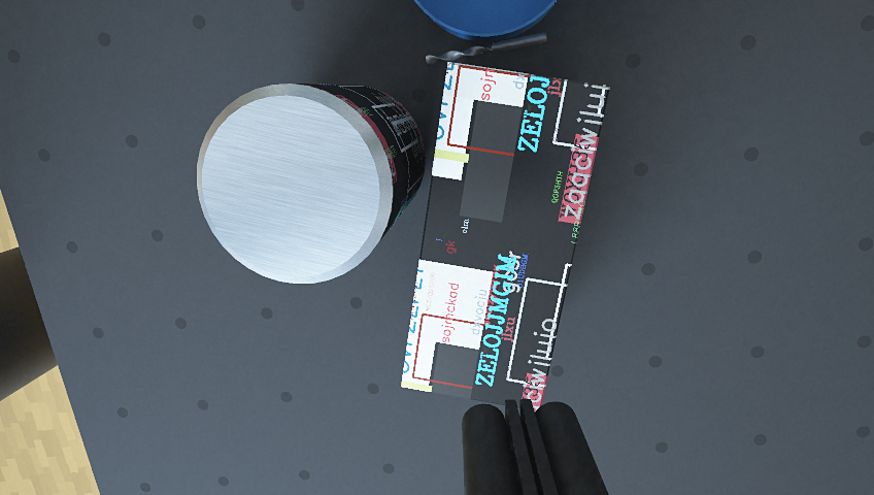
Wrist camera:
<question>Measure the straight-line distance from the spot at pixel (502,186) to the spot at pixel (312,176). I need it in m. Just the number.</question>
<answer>0.072</answer>
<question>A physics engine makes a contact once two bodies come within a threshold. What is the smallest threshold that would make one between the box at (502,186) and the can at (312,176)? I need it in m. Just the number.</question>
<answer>0.011</answer>
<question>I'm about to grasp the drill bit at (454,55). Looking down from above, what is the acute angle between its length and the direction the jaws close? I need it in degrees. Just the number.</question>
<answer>8</answer>
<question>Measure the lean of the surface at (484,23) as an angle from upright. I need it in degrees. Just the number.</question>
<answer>90</answer>
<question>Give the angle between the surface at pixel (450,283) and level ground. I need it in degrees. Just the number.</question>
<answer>0</answer>
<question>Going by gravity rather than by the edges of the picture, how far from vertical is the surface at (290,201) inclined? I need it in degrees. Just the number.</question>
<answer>90</answer>
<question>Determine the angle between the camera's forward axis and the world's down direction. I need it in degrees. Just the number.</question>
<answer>16</answer>
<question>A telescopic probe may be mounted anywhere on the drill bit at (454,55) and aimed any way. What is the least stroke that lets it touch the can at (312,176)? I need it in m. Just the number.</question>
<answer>0.023</answer>
